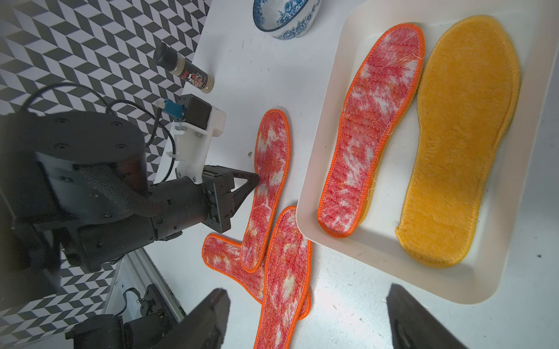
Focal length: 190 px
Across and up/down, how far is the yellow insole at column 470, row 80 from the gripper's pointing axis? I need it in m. Right 0.172m / up 0.086m.
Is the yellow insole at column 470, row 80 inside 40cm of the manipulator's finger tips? Yes.
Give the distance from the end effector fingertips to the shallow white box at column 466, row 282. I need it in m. 0.180m.
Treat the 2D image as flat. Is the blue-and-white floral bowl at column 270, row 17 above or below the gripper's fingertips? Above.
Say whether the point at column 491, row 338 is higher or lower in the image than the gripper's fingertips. Lower.
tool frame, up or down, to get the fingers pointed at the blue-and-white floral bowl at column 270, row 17 Up.
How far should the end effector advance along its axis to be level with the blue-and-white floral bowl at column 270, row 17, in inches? 13.6in.
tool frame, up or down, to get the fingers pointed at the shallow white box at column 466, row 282 Down.
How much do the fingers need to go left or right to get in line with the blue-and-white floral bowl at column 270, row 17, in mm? Left 40mm.
